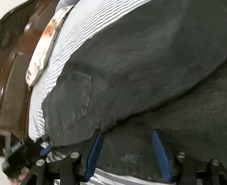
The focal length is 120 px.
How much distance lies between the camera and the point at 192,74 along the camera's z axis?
108 mm

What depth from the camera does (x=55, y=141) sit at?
28.3 cm

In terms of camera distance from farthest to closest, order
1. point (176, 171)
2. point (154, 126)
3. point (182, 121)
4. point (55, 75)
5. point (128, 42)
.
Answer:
point (55, 75)
point (128, 42)
point (154, 126)
point (182, 121)
point (176, 171)

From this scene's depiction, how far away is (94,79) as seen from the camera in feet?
0.684

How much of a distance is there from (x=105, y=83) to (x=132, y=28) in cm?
10.0

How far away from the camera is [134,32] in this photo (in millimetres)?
173

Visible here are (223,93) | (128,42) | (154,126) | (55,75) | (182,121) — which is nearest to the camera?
(223,93)

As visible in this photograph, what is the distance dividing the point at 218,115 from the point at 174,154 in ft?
0.206

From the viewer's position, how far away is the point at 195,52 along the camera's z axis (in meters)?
0.108

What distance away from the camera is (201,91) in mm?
101

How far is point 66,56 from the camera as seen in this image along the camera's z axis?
0.390 meters

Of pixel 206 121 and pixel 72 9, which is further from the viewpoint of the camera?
pixel 72 9

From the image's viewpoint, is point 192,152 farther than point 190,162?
Yes

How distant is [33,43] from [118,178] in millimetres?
1316

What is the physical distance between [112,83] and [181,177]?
14.9cm

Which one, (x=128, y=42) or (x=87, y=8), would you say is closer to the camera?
(x=128, y=42)

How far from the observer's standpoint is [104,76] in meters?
0.192

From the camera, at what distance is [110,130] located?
171 mm

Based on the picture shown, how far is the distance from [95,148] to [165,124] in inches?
3.19

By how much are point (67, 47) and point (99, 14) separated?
0.181m

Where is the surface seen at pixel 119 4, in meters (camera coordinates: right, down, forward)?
(0.009, -0.231, 0.255)

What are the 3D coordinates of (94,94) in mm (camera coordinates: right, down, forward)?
(-32, 3, 202)

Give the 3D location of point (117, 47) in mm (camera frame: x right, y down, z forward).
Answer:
(5, -74, 188)
